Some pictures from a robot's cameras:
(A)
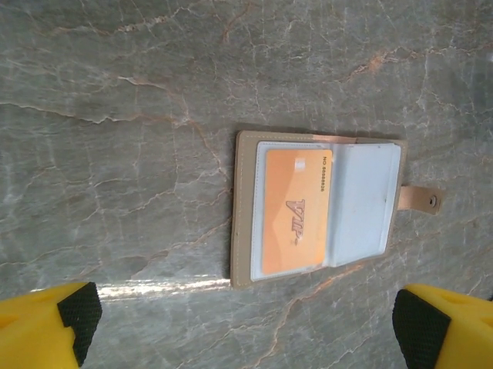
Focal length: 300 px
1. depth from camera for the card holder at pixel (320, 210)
219 mm
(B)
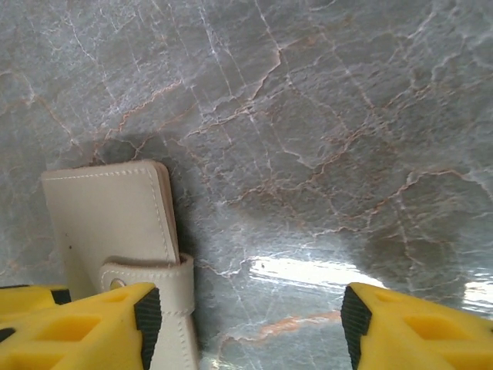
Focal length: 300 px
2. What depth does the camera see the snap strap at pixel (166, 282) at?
118 mm
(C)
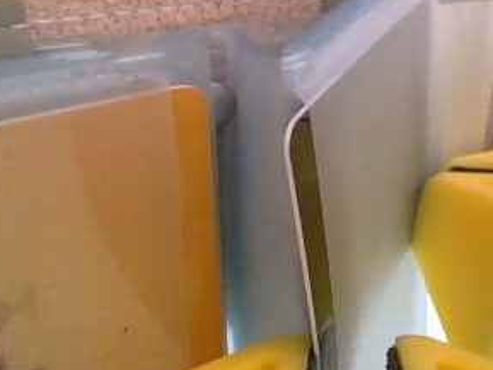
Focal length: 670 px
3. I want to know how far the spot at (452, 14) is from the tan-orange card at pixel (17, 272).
90 mm
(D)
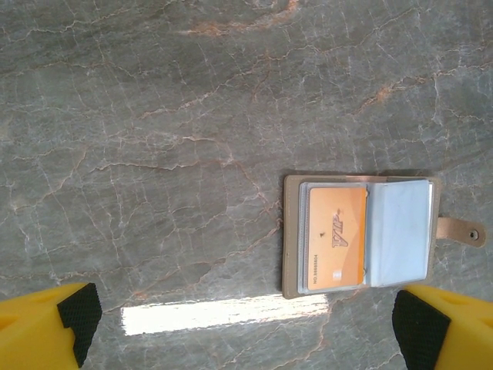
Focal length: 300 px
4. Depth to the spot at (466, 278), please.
316 mm
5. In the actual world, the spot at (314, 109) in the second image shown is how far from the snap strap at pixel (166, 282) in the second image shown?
85 mm
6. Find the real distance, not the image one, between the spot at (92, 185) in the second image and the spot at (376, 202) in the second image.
115 mm
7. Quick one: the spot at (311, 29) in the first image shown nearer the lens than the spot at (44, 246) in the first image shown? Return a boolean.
false
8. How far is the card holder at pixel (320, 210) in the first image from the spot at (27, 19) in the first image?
198 mm
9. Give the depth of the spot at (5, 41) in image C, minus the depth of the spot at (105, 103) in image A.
-75 mm
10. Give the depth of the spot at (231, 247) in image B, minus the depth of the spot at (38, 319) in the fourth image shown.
58 mm
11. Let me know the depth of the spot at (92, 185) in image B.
130 mm
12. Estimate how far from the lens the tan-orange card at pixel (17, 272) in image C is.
77 mm
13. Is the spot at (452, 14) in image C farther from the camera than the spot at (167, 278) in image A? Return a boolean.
false
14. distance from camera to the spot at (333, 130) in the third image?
95 mm
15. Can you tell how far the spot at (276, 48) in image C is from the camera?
86 mm
